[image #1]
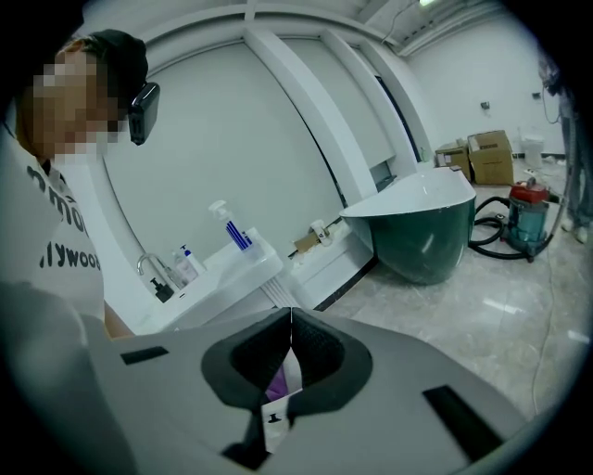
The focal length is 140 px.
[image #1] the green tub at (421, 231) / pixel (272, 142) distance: 41.0 inches
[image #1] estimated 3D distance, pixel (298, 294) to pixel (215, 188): 35.7 inches
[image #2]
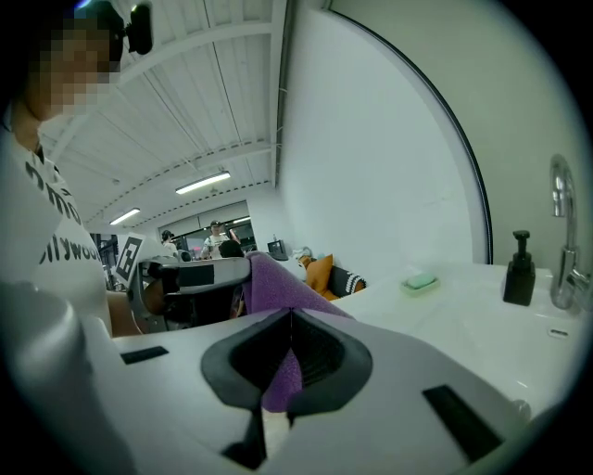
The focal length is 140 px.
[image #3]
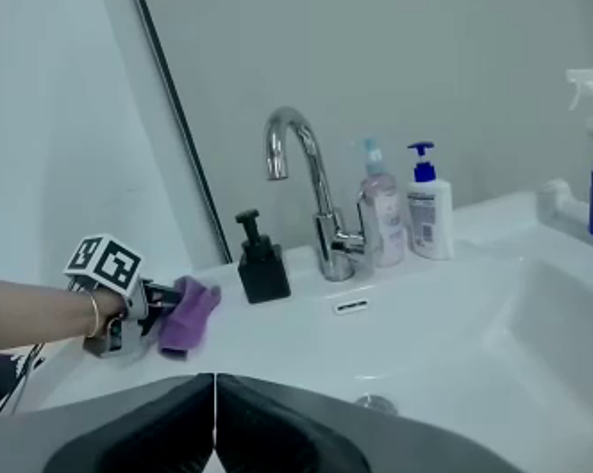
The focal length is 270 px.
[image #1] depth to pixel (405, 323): 23.9 inches
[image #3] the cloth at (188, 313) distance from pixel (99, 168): 13.5 inches
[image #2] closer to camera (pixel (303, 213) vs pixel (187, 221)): Pixel (303, 213)
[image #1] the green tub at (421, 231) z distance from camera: 15.2 inches
